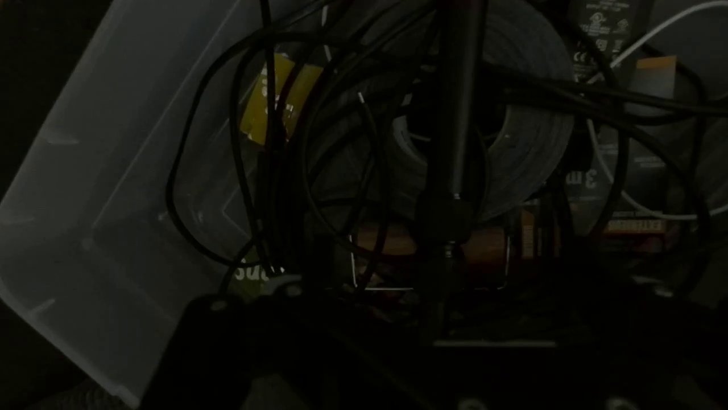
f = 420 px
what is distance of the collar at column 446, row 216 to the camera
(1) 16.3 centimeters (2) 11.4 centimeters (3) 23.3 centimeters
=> 3
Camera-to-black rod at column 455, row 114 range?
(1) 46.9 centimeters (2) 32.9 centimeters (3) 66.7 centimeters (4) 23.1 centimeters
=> 4
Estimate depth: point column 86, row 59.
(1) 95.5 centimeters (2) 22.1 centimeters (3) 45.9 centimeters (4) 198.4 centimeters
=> 2
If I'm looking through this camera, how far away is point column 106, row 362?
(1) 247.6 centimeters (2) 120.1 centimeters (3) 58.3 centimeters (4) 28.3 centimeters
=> 4
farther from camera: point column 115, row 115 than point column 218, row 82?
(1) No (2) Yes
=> 1
